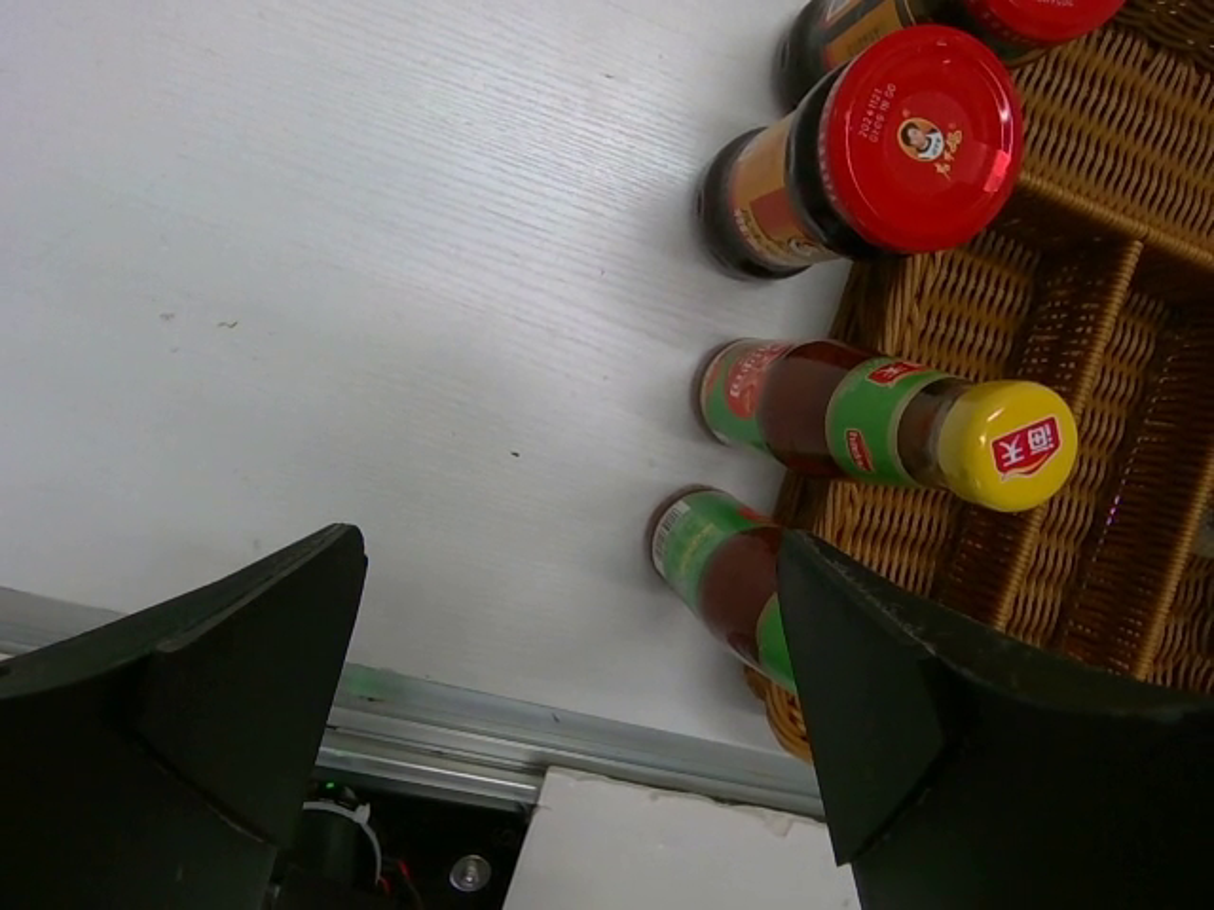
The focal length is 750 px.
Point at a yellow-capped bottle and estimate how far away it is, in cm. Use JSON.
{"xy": [831, 408], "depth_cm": 23.8}
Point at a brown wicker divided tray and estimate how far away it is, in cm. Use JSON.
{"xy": [1082, 294], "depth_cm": 35.3}
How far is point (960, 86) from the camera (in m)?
0.221
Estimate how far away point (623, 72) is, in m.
0.331
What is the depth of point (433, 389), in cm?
34.0
